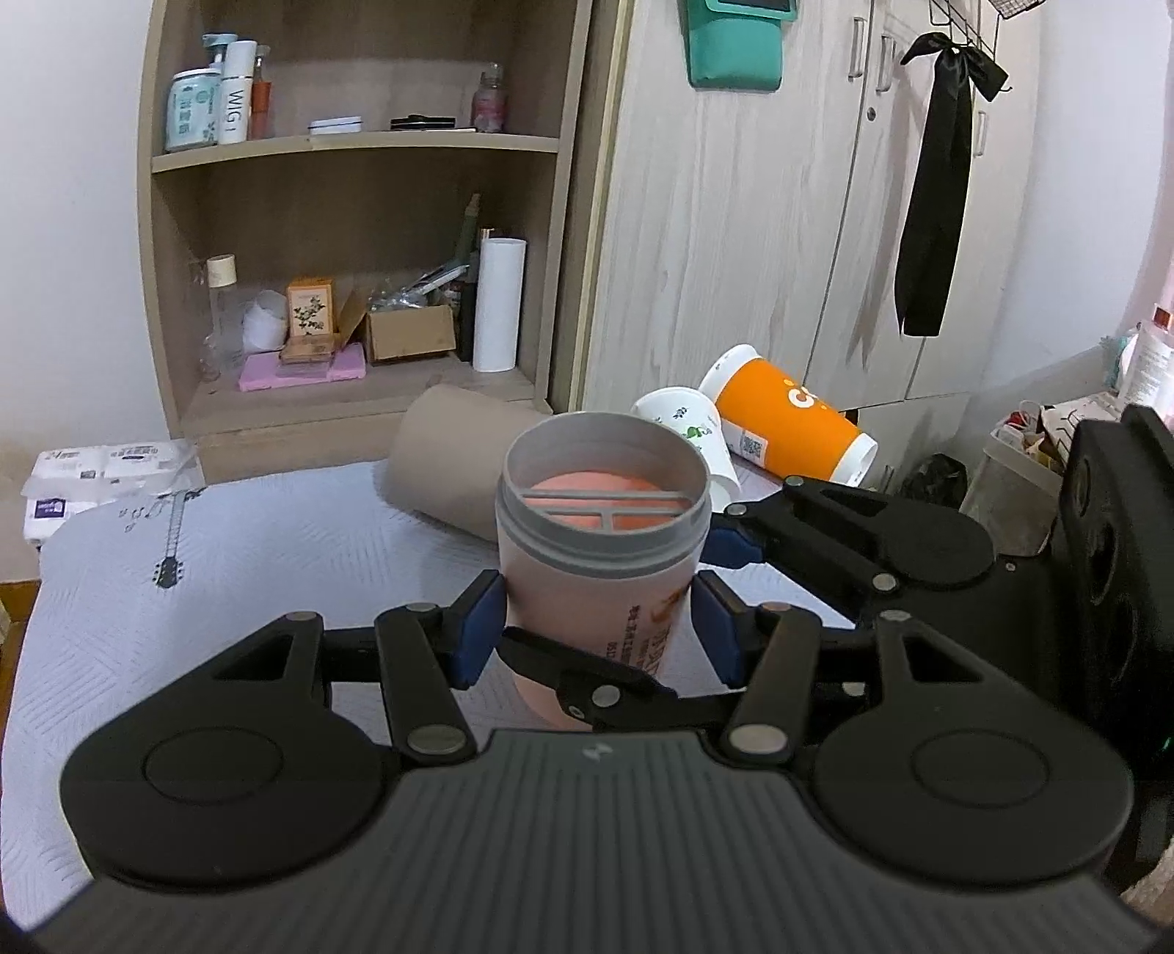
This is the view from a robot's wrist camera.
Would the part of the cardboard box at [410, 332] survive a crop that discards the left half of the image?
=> no
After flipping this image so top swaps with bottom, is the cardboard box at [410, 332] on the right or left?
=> left
